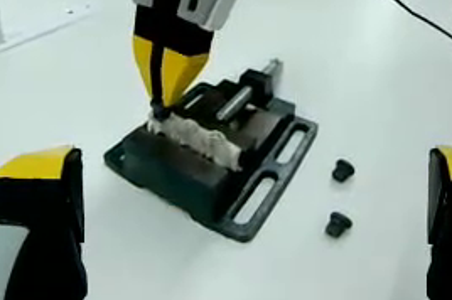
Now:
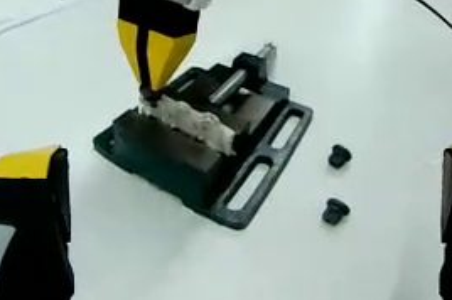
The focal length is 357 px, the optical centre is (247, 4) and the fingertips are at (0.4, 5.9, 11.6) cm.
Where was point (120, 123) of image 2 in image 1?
[130, 139]
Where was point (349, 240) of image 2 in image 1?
[351, 252]
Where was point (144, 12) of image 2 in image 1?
[159, 30]
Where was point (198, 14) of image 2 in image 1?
[212, 34]
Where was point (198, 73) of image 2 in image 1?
[205, 88]
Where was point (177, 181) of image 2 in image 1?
[186, 195]
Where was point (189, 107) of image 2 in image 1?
[197, 124]
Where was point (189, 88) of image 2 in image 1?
[197, 104]
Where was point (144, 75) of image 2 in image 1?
[156, 90]
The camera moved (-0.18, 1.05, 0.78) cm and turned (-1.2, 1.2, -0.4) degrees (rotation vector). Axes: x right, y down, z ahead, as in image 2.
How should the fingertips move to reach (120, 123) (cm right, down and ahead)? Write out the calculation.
In image 1: (130, 139)
Lens distortion: too large to triangulate
Depth ≈ 23.1 cm
Right of the camera ≈ -9.0 cm
Down from the camera ≈ 8.5 cm
Offset = (right, down, depth) - fingertips = (-9.0, 8.5, 23.1) - (0.4, 5.9, 11.6) = (-9.4, 2.6, 11.5) cm
If I closed now, would that point be between the fingertips? no
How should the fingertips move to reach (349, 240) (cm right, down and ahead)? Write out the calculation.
In image 1: (351, 252)
Lens distortion: too large to triangulate
Depth ≈ 19.8 cm
Right of the camera ≈ 6.9 cm
Down from the camera ≈ 16.2 cm
Offset = (right, down, depth) - fingertips = (6.9, 16.2, 19.8) - (0.4, 5.9, 11.6) = (6.5, 10.3, 8.2) cm
If I closed now, would that point be between the fingertips? no
